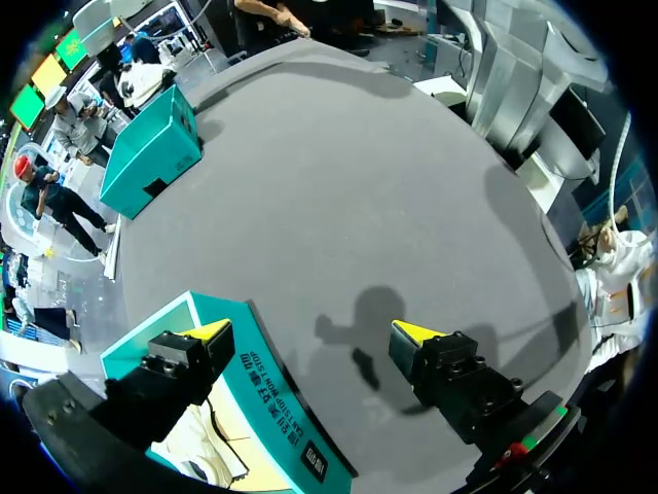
Is the surface at 403,170 nearer than 0.6 m to the camera or not? Write 1 for yes and 0 for no.

1

camera to the surface at 430,231 distance pls

about 0.323 m

is the surface at 394,216 further away than 0.15 m from cam
Write 1 for yes and 0 for no.

1

Pick the nearer of the surface at 354,139 and the surface at 305,383.

the surface at 305,383

What's the distance from my viewpoint to the surface at 489,253?

about 0.292 m

Depth to the surface at 326,429, please.

about 0.248 m

Calculate the distance from the surface at 489,253 to the surface at 354,139.

about 0.341 m

